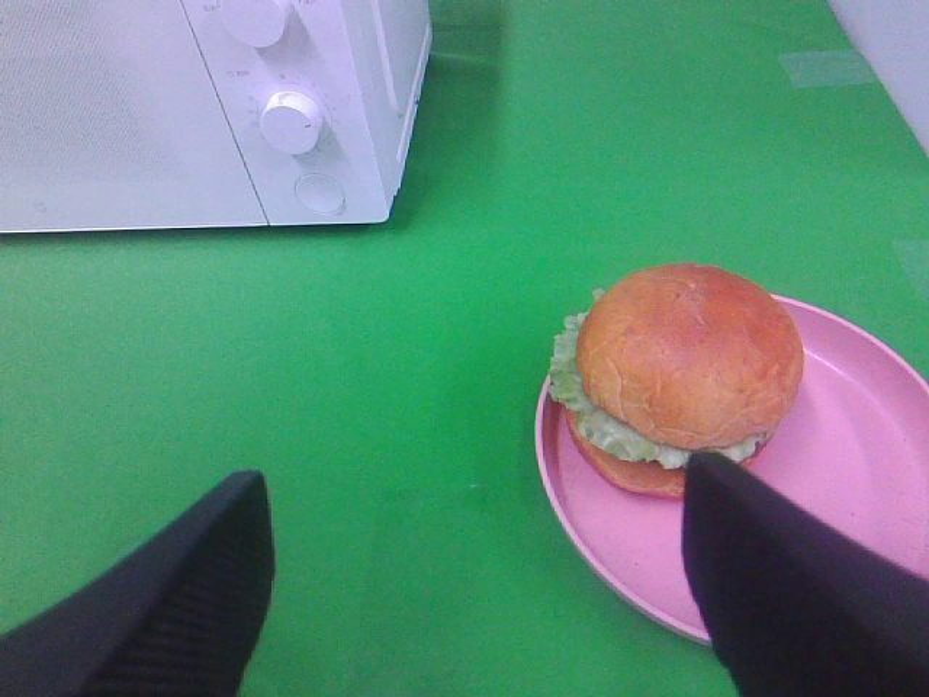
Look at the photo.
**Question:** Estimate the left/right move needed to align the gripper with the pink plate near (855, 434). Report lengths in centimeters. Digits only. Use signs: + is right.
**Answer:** +21.7

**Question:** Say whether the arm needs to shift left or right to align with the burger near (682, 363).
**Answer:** right

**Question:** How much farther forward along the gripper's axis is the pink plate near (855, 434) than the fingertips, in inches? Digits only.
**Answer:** 9.6

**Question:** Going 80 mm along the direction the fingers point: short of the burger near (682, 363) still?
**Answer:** Yep

